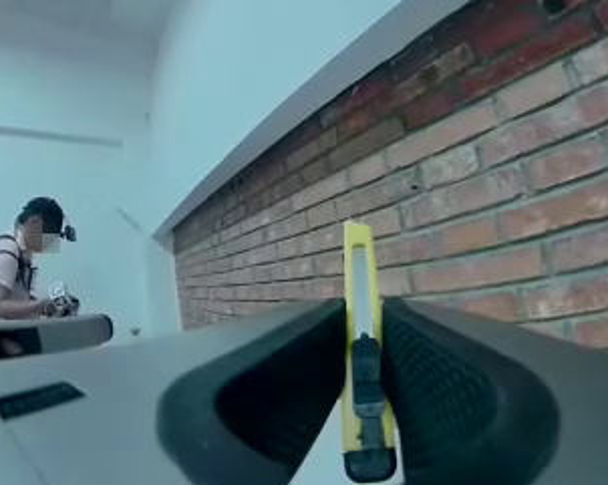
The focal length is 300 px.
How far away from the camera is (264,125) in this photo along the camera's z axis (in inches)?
27.70

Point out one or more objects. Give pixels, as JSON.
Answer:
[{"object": "knife", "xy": [357, 351]}]

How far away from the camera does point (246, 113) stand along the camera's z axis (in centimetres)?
74.0

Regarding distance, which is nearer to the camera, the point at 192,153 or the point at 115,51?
the point at 192,153

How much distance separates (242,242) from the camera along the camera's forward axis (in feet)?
3.74

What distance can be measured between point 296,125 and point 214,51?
1.850 ft

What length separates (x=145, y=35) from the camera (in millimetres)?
2197

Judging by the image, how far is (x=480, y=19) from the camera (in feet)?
1.13

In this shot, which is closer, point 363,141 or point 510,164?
point 510,164

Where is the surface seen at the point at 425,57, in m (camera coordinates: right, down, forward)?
(0.212, -0.328, 0.443)

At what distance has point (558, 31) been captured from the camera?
0.25 meters

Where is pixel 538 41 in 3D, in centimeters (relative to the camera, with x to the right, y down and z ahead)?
(32.9, -27.3, 28.2)

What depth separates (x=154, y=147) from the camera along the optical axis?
1.92 m

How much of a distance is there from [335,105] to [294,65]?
152 mm

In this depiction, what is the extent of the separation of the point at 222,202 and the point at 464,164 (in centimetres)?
106.0

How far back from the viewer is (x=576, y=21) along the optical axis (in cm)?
22.9

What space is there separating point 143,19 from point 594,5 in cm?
291.0

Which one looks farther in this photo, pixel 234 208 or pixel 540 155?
pixel 234 208
